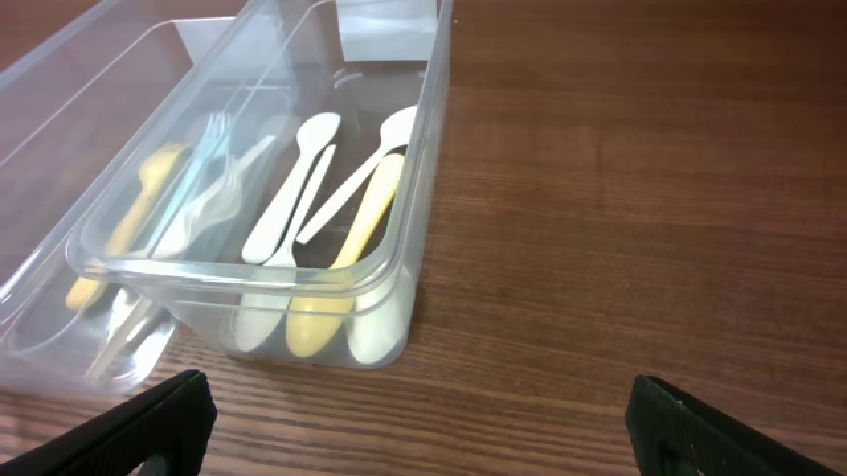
Find the depth of the container at (348, 58).
[A] 25 cm [B] 41 cm
B
What about the white spoon at (319, 130), within 42 cm of the jaw tips?
[A] Yes [B] No
A
Up or down from the gripper's aim in the wrist cam: how far to the container at (348, 58)?
[A] 6 cm up [B] 6 cm down
A
From the fingertips, how far forward (along the gripper axis) is the yellow spoon at (310, 329)?
[A] 38 cm [B] 17 cm [C] 8 cm
C
By how much, and which way, is the yellow spoon at (310, 329) off to the side of the gripper?
[A] 5 cm left [B] 5 cm right
A
